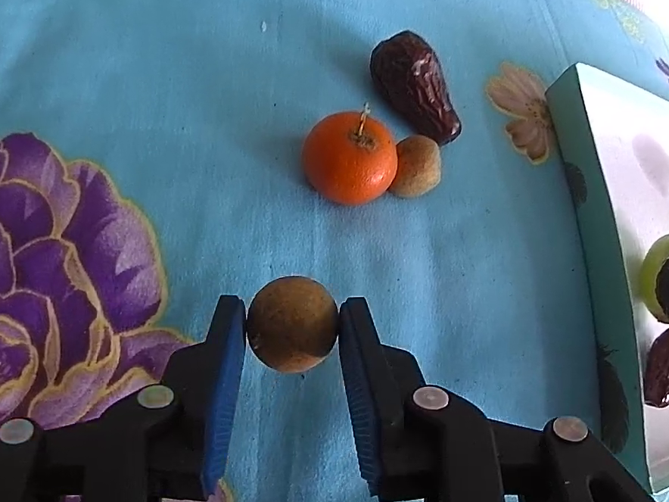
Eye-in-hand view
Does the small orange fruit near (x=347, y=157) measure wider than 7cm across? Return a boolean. false
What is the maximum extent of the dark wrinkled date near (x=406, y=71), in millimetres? 54mm
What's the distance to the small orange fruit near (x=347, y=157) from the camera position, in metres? 0.164m
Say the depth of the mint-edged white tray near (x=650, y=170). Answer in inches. 9.7in
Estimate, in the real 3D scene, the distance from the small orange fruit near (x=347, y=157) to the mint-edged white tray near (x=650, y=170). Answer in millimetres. 240mm
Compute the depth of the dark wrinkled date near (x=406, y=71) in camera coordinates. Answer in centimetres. 19.4cm
